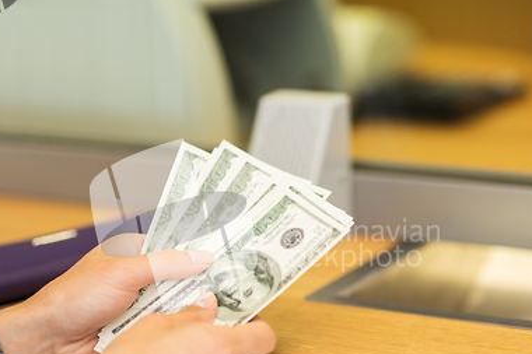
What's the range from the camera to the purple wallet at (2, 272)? ~0.679 m
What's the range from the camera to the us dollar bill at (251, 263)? ~0.596 m
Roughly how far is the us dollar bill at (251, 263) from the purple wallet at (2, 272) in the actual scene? ~0.181 m
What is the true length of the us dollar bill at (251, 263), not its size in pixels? ~0.150 m
